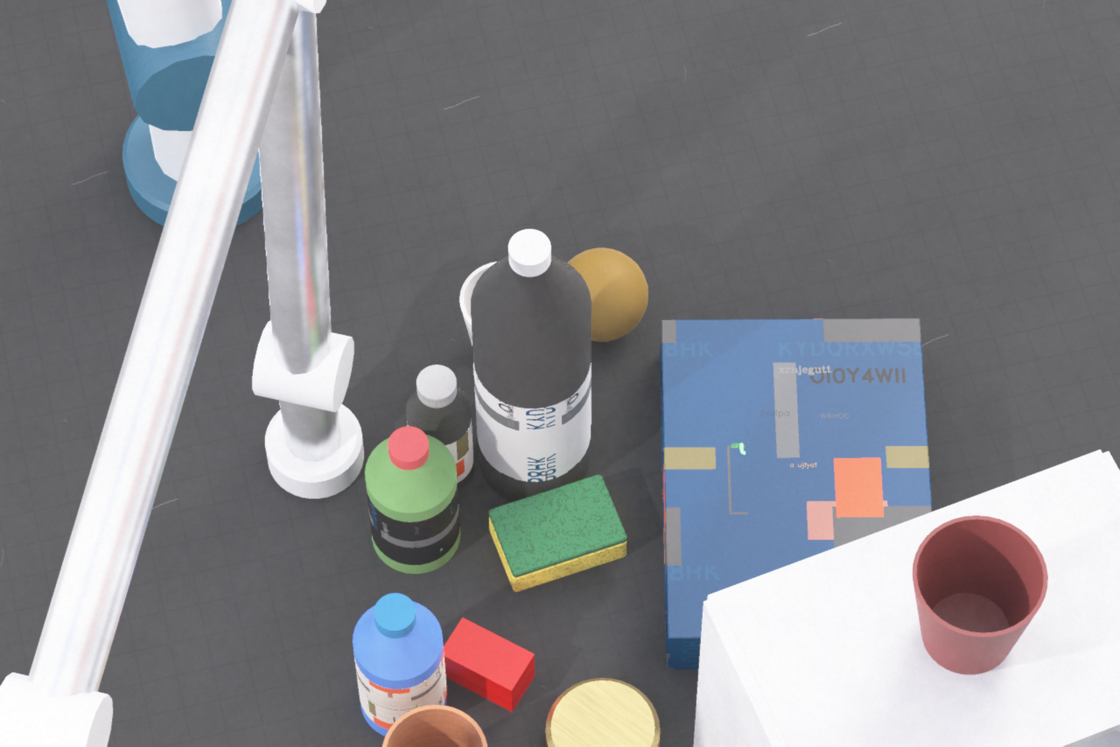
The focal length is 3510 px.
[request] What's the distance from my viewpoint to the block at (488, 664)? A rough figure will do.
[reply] 2.6 m
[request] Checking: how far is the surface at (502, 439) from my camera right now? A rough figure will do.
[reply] 2.7 m
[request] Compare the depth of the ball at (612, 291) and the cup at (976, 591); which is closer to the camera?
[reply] The cup
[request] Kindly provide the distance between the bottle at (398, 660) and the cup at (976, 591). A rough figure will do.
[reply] 0.4 m
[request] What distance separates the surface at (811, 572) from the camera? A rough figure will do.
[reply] 2.4 m
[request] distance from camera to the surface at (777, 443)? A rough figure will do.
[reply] 2.7 m
